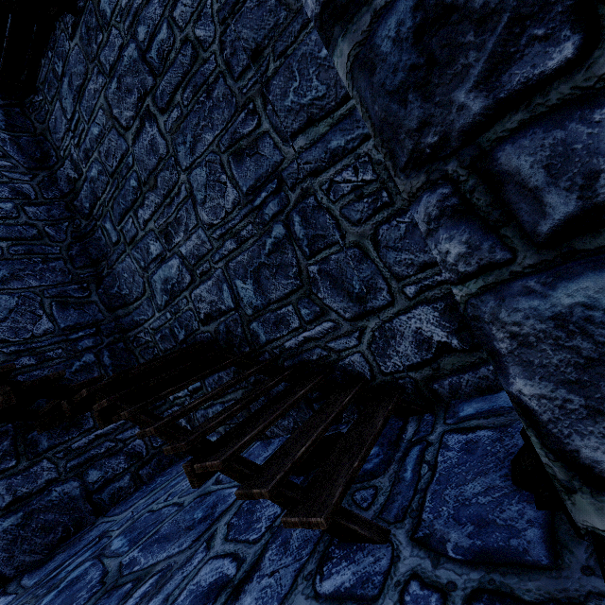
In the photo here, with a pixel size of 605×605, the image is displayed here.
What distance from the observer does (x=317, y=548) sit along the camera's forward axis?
6.03ft

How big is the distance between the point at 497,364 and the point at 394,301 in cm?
175

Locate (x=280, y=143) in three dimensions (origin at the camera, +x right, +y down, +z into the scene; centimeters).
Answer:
(-24, -171, 325)

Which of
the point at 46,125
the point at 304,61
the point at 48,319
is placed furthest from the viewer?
the point at 46,125

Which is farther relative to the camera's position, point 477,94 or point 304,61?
point 304,61

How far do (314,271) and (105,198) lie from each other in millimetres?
4333

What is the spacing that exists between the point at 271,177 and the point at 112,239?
3.72 metres

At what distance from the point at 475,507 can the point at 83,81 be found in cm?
729

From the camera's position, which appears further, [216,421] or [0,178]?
[0,178]

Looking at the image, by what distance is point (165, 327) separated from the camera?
16.7 feet

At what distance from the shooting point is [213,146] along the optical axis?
3.76m

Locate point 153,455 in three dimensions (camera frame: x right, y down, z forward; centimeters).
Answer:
(-264, 270, 536)

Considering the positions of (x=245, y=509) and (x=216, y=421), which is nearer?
(x=216, y=421)

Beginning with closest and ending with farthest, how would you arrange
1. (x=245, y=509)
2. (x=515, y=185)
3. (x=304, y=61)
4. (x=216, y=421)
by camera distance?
(x=515, y=185) → (x=216, y=421) → (x=245, y=509) → (x=304, y=61)

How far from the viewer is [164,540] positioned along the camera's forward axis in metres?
2.85

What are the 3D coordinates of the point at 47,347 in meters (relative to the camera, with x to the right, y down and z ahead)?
(-4.10, 0.72, 4.86)

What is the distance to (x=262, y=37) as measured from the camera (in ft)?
10.2

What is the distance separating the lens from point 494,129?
39.8 inches

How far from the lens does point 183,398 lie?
17.2ft

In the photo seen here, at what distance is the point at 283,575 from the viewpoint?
5.78 feet

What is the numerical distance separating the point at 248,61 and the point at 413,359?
3579mm

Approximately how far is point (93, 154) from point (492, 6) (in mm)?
6211

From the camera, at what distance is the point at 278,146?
3270mm
